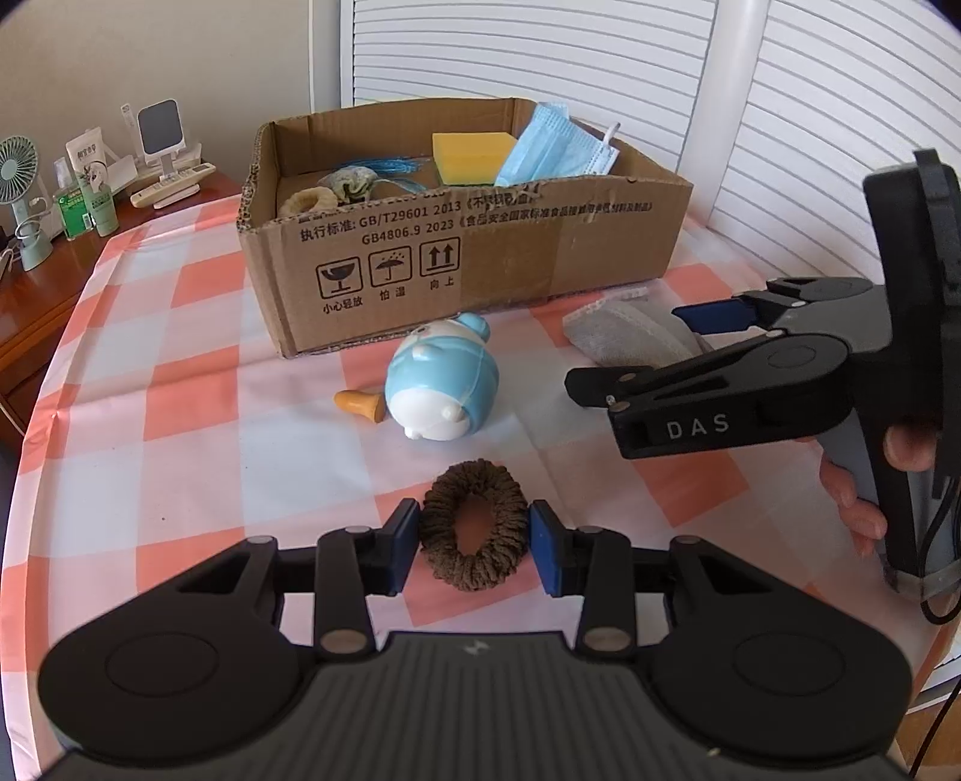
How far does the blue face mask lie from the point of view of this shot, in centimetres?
23.9 centimetres
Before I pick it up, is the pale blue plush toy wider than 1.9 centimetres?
Yes
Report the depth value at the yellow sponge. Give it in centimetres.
29.5 centimetres
